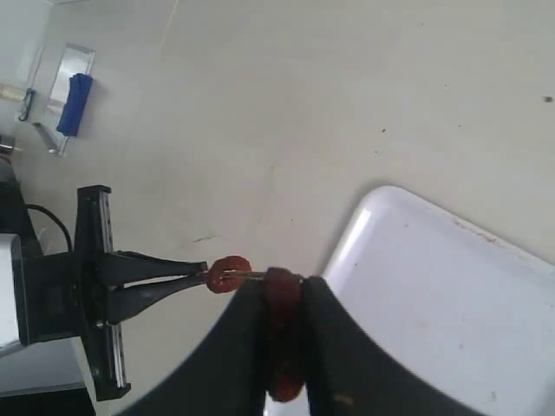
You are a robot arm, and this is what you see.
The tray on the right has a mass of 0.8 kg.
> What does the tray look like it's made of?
Smooth plastic
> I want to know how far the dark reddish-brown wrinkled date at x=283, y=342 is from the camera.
Approximately 9.9 cm.
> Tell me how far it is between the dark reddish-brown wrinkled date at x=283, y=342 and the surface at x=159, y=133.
Approximately 66.5 cm.
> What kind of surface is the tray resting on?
A pale, flat tabletop
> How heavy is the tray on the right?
The tray has a mass of 0.8 kg.
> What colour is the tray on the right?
The tray is white.
